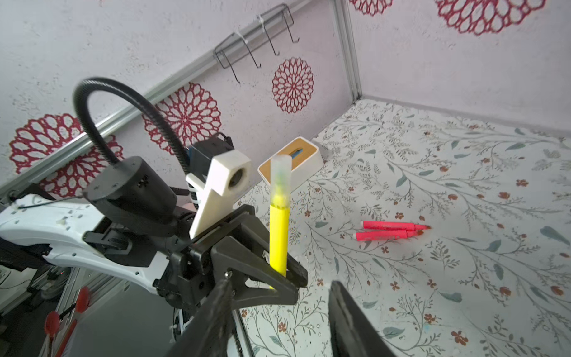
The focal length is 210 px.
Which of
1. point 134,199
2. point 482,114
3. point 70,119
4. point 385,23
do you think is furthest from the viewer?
point 385,23

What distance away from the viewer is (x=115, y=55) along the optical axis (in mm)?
467

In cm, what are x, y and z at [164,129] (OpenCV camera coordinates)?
(-10.3, -3.9, 17.4)

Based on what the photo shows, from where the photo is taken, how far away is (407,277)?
0.371 metres

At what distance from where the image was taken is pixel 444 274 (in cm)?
35.4

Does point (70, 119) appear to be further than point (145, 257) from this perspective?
Yes

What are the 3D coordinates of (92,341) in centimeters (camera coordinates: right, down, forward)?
(-50.9, 40.2, 54.6)

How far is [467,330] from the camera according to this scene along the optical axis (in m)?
0.303

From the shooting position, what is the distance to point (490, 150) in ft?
1.510

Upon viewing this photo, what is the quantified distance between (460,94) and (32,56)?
0.995 meters

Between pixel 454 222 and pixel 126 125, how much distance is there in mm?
768

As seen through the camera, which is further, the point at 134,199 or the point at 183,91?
the point at 183,91

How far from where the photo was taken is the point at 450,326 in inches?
12.32

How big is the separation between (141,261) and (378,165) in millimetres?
533

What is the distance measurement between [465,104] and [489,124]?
9.3 centimetres

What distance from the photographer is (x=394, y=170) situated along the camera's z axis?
0.528 meters

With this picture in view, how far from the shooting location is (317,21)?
67.1cm
